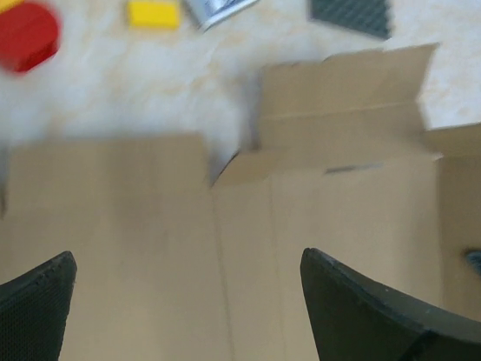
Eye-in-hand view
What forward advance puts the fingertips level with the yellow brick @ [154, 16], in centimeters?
Roughly 29.7 cm.
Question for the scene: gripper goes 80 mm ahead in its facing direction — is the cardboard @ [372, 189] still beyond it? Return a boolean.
True
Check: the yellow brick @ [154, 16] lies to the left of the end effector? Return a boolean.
True
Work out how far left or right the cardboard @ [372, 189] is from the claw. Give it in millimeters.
Should be 187 mm right.
